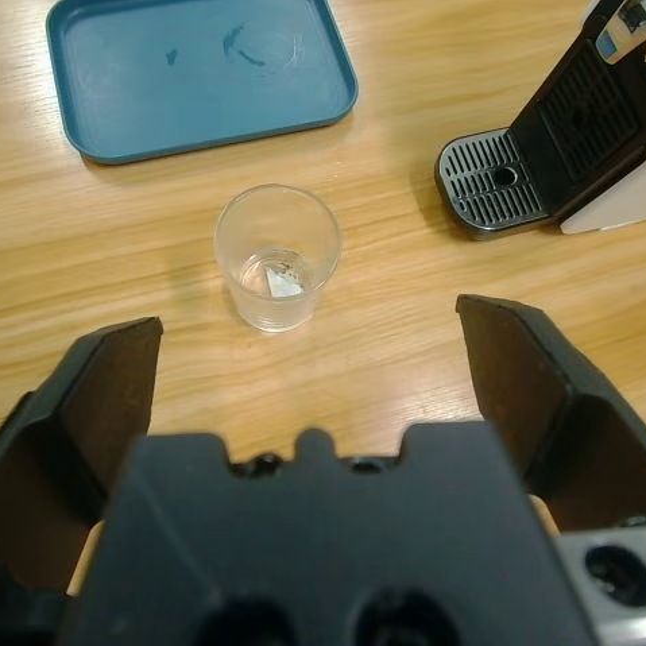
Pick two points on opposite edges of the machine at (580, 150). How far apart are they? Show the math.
Real span ≈ 13.9 cm
Edges: (580, 33), (580, 231)
Apparent span = 231 - 33 = 198 px
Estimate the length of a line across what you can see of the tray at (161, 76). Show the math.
Real span ≈ 24.1 cm
Edges: (57, 87), (339, 36)
Apparent span = sqrt((339 - 57)^2 + (87 - 36)^2) = 287 px
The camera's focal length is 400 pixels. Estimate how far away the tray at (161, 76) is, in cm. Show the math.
Distance from the camera = focal length * real span / apparent span = 400 * 24.1 / 287 = 33.6 cm
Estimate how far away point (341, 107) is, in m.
0.343
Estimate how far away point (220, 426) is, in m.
0.281
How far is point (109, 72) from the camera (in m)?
0.329
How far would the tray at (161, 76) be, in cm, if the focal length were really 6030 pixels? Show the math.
Distance from the camera = focal length * real span / apparent span = 6030 * 24.1 / 287 = 506.4 cm
